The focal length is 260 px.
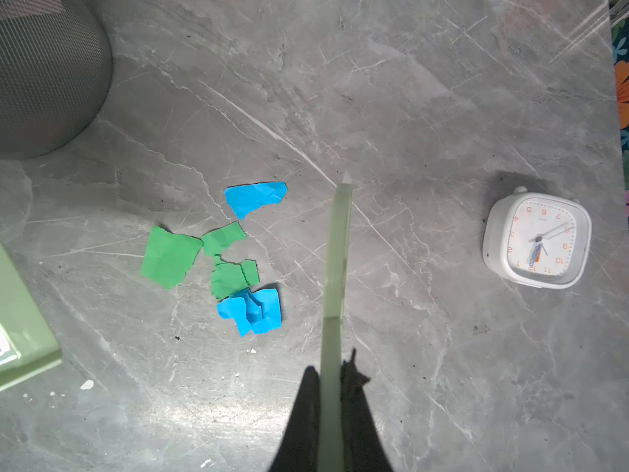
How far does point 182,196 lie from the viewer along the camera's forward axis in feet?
1.04

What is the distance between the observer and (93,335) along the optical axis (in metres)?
0.30

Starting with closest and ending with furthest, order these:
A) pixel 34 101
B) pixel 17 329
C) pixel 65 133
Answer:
pixel 17 329, pixel 34 101, pixel 65 133

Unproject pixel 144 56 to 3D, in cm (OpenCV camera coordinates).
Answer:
(-21.3, -21.2, 33.4)

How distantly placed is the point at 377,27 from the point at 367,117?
0.12m

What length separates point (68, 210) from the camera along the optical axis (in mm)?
314

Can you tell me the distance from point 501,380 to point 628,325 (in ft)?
0.55

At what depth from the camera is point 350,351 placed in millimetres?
299

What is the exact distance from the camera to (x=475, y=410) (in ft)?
0.96

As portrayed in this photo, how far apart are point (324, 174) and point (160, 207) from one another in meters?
0.20

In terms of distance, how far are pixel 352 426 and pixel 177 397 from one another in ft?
0.98

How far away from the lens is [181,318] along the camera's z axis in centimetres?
30.2

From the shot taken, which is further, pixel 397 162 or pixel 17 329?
pixel 397 162

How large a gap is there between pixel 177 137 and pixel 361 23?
27.4 cm

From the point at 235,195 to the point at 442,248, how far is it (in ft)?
0.82

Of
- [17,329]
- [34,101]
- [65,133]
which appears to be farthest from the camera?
[65,133]

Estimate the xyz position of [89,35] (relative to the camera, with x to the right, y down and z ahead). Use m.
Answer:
(-0.258, -0.215, 0.307)

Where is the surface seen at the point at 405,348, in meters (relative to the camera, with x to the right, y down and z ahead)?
(0.103, 0.118, 0.299)

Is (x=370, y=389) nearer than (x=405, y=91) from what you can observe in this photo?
Yes

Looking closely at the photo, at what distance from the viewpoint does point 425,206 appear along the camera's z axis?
12.41 inches

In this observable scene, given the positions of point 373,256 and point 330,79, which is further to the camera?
point 330,79

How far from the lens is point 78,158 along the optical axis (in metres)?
0.32

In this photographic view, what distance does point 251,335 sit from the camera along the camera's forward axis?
30.0 cm
